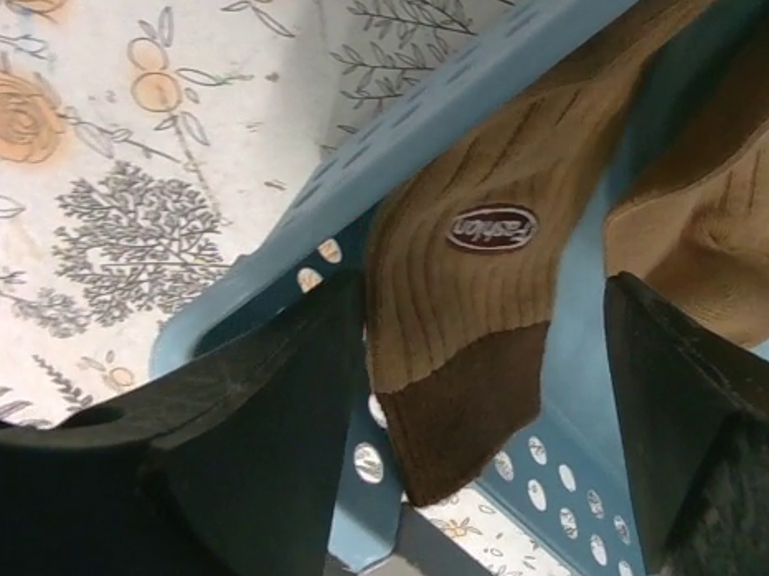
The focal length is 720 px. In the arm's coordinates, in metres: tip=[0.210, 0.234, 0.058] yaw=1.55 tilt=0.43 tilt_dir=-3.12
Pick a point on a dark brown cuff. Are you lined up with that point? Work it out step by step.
Dark brown cuff: at (469, 413)
Going straight down, the gripper lands at: (483, 285)
Offset right in the image ~ -0.003 m
Offset up in the image ~ -0.029 m
Image right, in the arm's axes = (cos(yaw), sin(yaw)) = (cos(1.55), sin(1.55)) = (0.021, 1.000)
Image up, in the arm's axes = (-sin(yaw), cos(yaw)) = (-1.000, 0.021)
Move = offset right * image right + offset up * image up = -0.003 * (0.021, 1.000) + (-0.029) * (-1.000, 0.021) = (0.029, -0.004) m
Goal = tip + move = (0.210, 0.234) + (0.029, -0.004) = (0.239, 0.230) m
Distance to move = sqrt(0.029**2 + (-0.004)**2) = 0.029 m
Lined up (within 0.02 m)? 0.029 >= 0.02, so no
